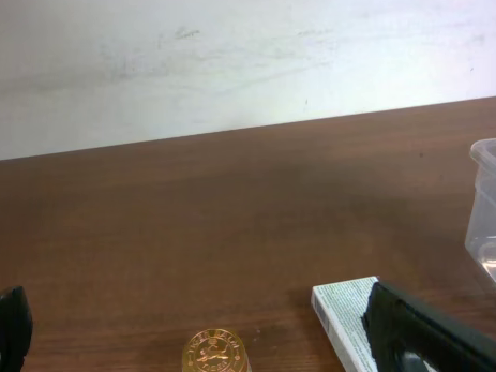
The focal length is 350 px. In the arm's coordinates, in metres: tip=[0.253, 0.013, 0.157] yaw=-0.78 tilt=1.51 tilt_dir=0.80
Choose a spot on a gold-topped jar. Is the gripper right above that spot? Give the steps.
Gold-topped jar: pixel (215, 350)
Going straight down, the gripper lands: below the picture
Offset right in the picture ≈ -0.007 m
Offset up in the picture ≈ 0.063 m
Picture right, in the arm's axes = (cos(yaw), sin(yaw)) = (cos(-0.78), sin(-0.78)) = (0.711, -0.703)
Picture up, in the arm's axes = (-sin(yaw), cos(yaw)) = (0.703, 0.711)
Move = offset right * picture right + offset up * picture up = -0.007 * (0.711, -0.703) + 0.063 * (0.703, 0.711) = (0.039, 0.050) m
Goal = tip + move = (0.253, 0.013) + (0.039, 0.050) = (0.292, 0.063) m
Distance to move = sqrt(0.039^2 + 0.050^2) = 0.063 m
Lined up (within 0.02 m)? 0.063 >= 0.02, so no
